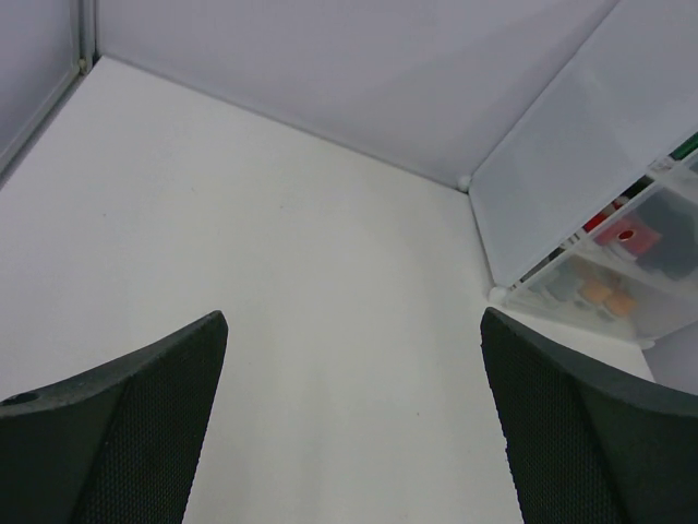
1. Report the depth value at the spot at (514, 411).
It's 11.5 centimetres away.
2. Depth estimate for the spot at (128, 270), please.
It's 49.6 centimetres away.
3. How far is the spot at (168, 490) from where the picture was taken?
The spot at (168, 490) sits about 10.3 centimetres away.
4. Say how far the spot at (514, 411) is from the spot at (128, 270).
About 49.1 centimetres apart.
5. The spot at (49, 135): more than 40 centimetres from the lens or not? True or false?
True
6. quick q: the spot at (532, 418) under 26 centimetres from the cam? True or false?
True
